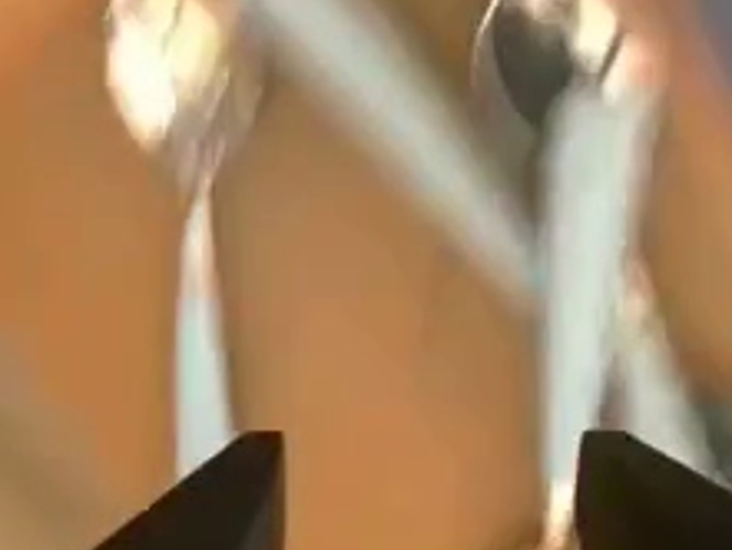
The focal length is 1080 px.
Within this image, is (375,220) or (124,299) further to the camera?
(124,299)

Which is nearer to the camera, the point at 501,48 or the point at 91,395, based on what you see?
the point at 501,48

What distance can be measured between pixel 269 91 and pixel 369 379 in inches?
2.64

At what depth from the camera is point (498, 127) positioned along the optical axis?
19.4 cm

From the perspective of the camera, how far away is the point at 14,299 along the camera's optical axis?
25.2 cm

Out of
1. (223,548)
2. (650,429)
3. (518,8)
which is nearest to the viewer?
(223,548)

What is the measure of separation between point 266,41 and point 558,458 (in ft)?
0.329

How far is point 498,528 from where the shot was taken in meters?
0.248

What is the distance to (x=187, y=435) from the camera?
248 millimetres

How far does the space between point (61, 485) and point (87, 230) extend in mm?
66

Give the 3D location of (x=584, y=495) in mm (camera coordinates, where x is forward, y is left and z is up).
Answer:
(105, -21, -21)

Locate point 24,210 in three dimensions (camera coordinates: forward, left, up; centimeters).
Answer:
(24.0, 7.6, 1.4)

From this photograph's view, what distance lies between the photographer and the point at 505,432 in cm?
23.4

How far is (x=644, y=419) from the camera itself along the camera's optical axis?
208mm

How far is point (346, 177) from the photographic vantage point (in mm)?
215

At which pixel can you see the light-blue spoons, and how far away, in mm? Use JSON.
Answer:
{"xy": [577, 213], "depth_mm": 189}

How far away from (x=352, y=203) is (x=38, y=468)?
0.104 m

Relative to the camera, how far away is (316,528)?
264mm
